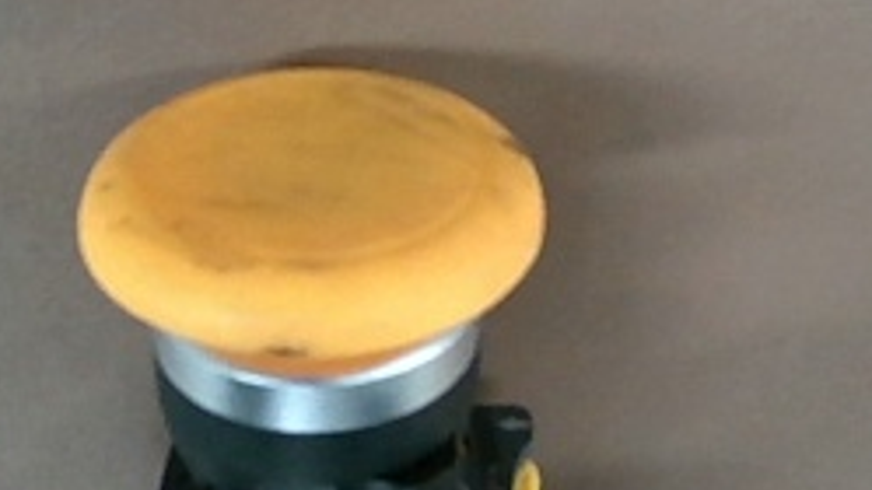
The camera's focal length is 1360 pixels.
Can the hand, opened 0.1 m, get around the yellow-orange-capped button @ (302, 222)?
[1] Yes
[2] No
1
